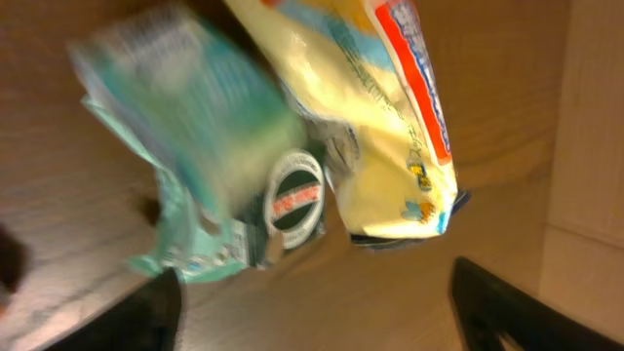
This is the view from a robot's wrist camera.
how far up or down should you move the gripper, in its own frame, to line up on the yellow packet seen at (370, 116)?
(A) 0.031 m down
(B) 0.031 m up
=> B
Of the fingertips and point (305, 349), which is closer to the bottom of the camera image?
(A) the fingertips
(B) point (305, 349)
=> B
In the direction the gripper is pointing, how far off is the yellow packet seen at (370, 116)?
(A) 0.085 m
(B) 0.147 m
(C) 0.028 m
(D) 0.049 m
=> A
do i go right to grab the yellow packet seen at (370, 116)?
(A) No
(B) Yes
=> B
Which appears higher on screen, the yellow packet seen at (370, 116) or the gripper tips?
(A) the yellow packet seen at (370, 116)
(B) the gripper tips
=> A
